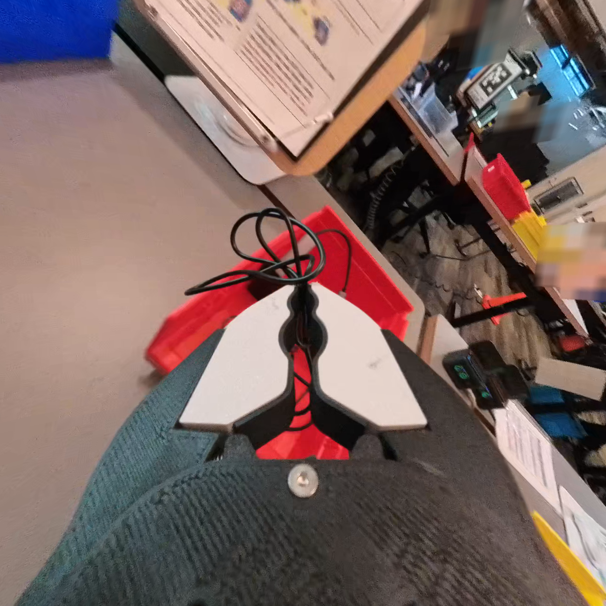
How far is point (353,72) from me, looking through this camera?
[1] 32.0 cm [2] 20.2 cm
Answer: [1] 32.0 cm
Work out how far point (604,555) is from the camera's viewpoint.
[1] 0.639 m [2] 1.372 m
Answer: [1] 0.639 m
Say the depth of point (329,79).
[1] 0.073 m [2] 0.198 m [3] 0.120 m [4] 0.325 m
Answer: [4] 0.325 m
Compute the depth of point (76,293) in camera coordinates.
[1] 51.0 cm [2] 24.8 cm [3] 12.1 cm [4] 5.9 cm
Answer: [2] 24.8 cm
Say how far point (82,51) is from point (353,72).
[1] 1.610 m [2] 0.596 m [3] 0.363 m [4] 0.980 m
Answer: [3] 0.363 m
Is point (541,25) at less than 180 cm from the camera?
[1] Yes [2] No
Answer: [2] No
